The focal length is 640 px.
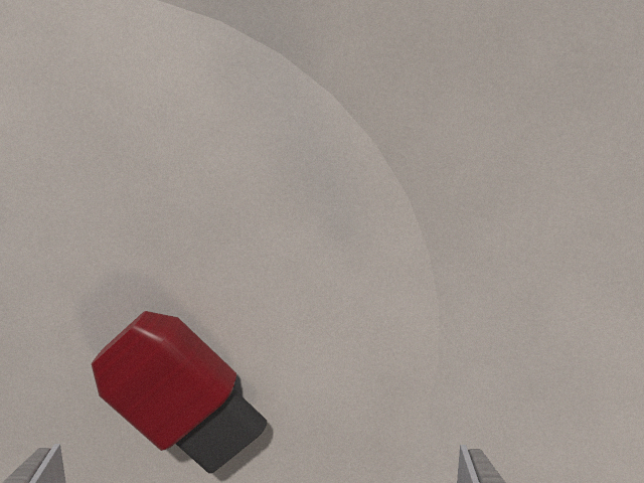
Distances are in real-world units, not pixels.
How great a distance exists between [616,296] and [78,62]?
0.116 meters

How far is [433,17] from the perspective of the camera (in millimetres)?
116

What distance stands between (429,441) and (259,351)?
45 mm

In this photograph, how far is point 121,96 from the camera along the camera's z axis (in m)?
0.128

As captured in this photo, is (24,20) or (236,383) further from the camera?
(236,383)

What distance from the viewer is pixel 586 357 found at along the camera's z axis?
133mm

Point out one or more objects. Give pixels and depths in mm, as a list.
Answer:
- plate (330, 230): 135 mm
- plug (176, 390): 133 mm

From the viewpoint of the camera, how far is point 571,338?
13.3cm

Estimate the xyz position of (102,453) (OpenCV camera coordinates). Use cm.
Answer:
(-5.2, 5.0, 15.2)

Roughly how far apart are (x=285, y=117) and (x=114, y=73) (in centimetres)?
3.5

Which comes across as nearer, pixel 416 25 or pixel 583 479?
pixel 416 25

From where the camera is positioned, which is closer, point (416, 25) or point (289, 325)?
point (416, 25)

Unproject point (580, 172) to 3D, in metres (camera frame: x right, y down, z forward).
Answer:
(0.049, -0.013, 0.121)

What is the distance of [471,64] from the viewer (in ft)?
0.387

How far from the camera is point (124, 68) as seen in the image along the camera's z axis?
0.413 feet

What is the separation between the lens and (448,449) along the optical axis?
0.484 feet

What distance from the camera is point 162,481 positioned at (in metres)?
0.154

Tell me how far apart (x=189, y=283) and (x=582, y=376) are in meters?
0.086
